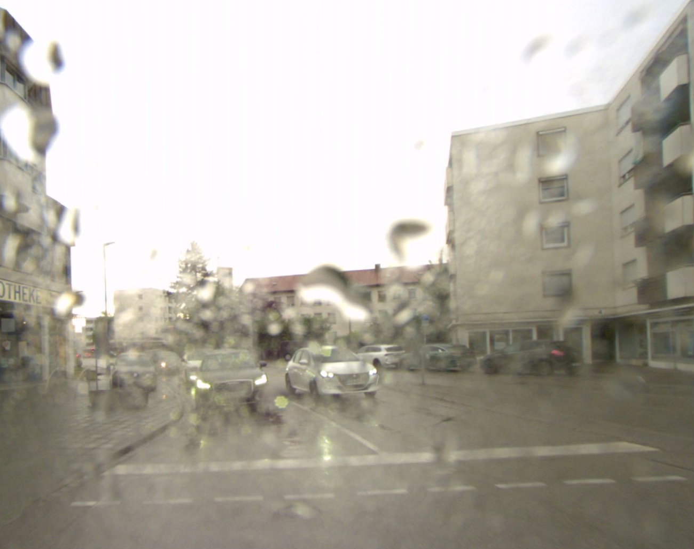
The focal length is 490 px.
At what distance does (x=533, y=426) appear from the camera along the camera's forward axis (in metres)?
9.30

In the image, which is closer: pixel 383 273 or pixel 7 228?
pixel 7 228

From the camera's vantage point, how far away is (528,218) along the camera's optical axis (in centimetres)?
3270

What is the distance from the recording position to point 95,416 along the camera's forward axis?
33.5 ft

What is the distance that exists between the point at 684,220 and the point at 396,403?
1616cm

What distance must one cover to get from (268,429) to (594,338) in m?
31.6

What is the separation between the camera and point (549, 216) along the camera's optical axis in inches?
1281

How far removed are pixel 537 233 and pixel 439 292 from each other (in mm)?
16217

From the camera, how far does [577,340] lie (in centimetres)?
3383

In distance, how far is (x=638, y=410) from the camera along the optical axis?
39.4 feet

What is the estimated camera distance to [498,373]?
23.8 m

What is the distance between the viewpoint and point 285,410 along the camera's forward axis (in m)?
12.0

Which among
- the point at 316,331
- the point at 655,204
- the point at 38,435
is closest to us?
the point at 38,435

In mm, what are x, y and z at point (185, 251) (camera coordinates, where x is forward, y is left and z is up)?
(68349, 23909, 3445)

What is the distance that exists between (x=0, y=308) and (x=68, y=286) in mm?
6095

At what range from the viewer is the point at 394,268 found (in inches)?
2870

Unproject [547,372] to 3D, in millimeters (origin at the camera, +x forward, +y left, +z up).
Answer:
(21719, -7674, -4097)

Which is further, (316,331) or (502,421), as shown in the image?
(316,331)

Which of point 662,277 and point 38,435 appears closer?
point 38,435

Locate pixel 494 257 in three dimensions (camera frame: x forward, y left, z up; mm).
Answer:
(32709, -8278, 807)

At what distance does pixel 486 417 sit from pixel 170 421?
6.58m

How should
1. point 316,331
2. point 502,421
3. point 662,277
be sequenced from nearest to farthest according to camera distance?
point 502,421, point 662,277, point 316,331

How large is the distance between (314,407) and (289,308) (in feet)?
189
